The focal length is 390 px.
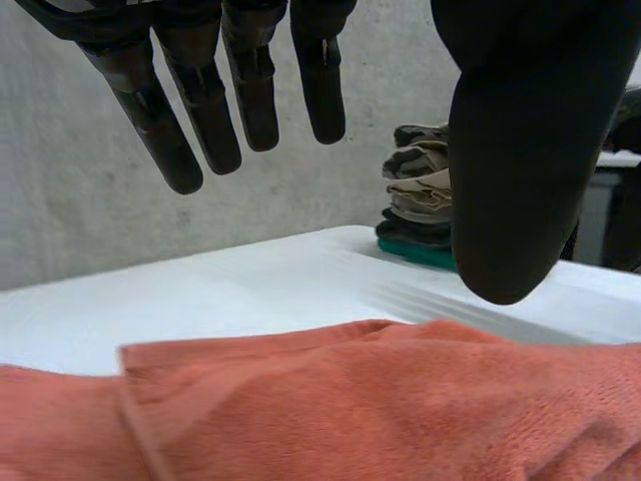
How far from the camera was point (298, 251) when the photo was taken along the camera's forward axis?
73.6cm

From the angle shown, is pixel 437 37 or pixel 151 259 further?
pixel 437 37

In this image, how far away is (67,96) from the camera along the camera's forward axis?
22.02 inches

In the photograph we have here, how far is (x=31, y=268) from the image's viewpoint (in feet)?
1.863

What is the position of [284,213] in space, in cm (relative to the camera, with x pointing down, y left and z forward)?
(-6.5, 8.0, 85.9)

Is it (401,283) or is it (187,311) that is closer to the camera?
(187,311)

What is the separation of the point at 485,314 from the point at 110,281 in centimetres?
52.2

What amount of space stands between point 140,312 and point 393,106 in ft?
2.692

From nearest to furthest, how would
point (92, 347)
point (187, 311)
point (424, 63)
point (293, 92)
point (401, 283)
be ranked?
1. point (92, 347)
2. point (187, 311)
3. point (401, 283)
4. point (293, 92)
5. point (424, 63)

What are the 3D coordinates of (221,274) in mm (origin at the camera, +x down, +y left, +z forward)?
(46, 153, 605)

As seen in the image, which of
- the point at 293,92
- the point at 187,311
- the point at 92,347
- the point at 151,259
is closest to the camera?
the point at 92,347

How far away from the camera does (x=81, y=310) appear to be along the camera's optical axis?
477mm

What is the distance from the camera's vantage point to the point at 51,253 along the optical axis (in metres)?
0.580

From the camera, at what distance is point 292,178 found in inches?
33.71

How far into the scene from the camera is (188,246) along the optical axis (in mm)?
724

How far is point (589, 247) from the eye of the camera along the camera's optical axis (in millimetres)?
1506

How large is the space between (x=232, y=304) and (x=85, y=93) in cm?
39.0

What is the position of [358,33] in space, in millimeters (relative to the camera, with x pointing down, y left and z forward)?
(-486, -84, 903)

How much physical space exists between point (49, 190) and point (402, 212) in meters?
0.535

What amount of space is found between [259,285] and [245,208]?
0.910 ft

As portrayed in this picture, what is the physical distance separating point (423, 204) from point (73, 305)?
50.2 cm

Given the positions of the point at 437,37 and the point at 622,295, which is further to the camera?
the point at 437,37

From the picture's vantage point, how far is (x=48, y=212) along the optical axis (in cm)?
56.9
